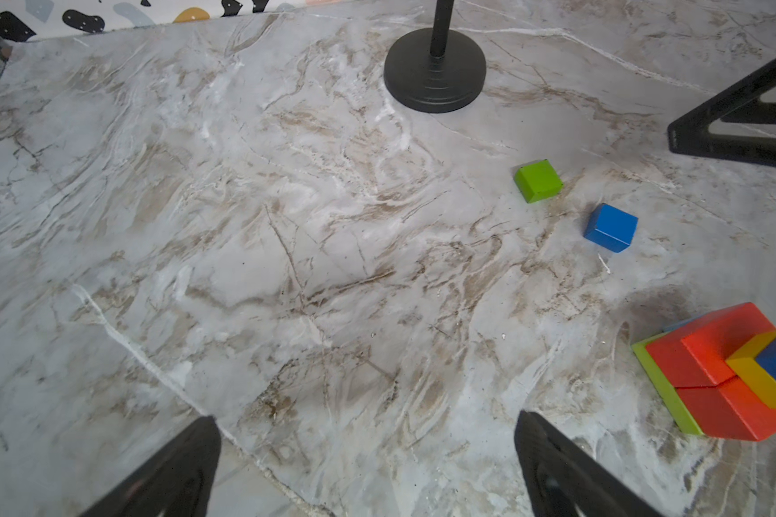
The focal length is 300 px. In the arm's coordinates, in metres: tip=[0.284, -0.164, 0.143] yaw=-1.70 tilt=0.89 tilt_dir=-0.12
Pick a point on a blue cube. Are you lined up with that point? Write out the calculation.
Blue cube: pixel (611, 228)
Spot straight below the gripper: (368, 422)
Error right in the picture ≈ 0.206 m
Error up in the picture ≈ 0.137 m
Picture right, in the arm's axes = (cos(yaw), sin(yaw)) = (cos(-1.70), sin(-1.70)) = (-0.129, -0.992)
Picture up, in the arm's axes = (-sin(yaw), cos(yaw)) = (0.992, -0.129)
Move = error right · picture right + error up · picture up = 0.206 · (-0.129, -0.992) + 0.137 · (0.992, -0.129) = (0.109, -0.222) m
New position = tip + move = (0.284, -0.164) + (0.109, -0.222) = (0.393, -0.386) m
Distance to move = √(0.109² + (-0.222)²) = 0.247 m
Lined up (within 0.02 m)? 0.247 ≥ 0.02, so no
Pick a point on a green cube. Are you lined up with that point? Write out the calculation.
Green cube: pixel (536, 178)
Spot straight below the gripper: (368, 422)
Error right in the picture ≈ 0.155 m
Error up in the picture ≈ 0.188 m
Picture right, in the arm's axes = (cos(yaw), sin(yaw)) = (cos(-1.70), sin(-1.70)) = (-0.129, -0.992)
Picture up, in the arm's axes = (-sin(yaw), cos(yaw)) = (0.992, -0.129)
Move = error right · picture right + error up · picture up = 0.155 · (-0.129, -0.992) + 0.188 · (0.992, -0.129) = (0.167, -0.178) m
New position = tip + move = (0.284, -0.164) + (0.167, -0.178) = (0.451, -0.342) m
Distance to move = √(0.167² + (-0.178)²) = 0.244 m
Lined up (within 0.02 m)? 0.244 ≥ 0.02, so no
